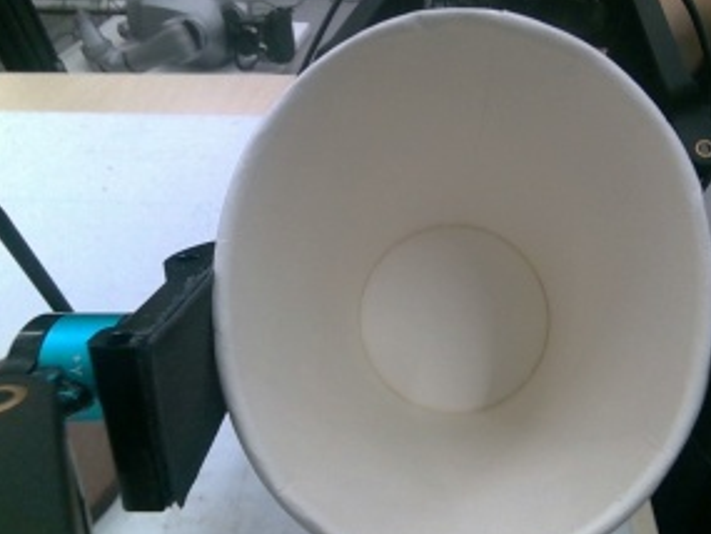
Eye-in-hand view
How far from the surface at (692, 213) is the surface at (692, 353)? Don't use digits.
Twenty-one millimetres

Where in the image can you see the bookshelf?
No bookshelf visible

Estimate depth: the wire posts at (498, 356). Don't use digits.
Not in this picture

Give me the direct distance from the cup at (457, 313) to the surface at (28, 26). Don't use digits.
One thousand three hundred twelve millimetres

